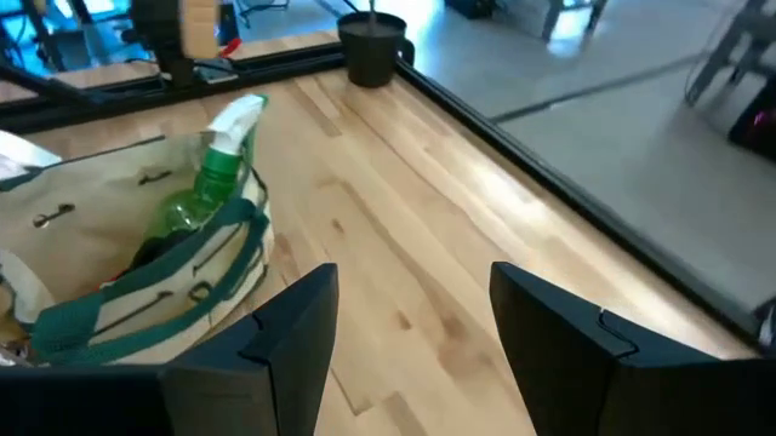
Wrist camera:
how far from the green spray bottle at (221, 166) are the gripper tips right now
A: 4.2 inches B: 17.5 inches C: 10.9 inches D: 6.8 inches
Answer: C: 10.9 inches
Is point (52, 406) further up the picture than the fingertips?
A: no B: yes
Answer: A: no
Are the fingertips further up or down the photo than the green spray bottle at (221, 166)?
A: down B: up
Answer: A: down
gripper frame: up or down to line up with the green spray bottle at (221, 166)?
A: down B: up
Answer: A: down
